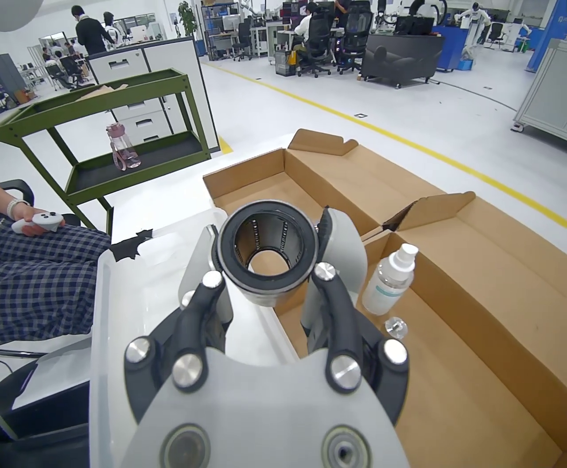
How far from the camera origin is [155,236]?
330 millimetres

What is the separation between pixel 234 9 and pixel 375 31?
3.927 metres

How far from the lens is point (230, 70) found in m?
4.790

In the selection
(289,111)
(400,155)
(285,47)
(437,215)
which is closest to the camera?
(437,215)

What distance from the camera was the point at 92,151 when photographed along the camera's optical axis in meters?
2.401

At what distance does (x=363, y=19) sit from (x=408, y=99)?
6.894 feet

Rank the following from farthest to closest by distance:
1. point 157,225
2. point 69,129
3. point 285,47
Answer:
point 285,47 > point 69,129 > point 157,225

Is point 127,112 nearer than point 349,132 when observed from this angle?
Yes

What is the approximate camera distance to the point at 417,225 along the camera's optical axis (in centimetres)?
33.5

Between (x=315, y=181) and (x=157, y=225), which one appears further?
(x=157, y=225)

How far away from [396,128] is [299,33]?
10.355 ft

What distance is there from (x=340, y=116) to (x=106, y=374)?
2.784 m

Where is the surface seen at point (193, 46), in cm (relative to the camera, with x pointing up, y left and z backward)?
(148.9, 66.0, -167.3)

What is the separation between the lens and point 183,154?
1.112 m

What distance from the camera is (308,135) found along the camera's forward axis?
53.1cm

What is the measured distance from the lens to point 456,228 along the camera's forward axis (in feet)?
1.197

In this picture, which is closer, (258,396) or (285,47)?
(258,396)

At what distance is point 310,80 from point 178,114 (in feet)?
9.359

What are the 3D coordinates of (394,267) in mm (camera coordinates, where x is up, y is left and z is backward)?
(-44, -129, -222)

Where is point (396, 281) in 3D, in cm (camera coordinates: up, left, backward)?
(-6.2, -13.6, -22.9)

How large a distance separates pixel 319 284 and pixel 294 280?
0.016m

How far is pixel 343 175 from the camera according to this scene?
1.501 ft

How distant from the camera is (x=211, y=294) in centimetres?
8.3
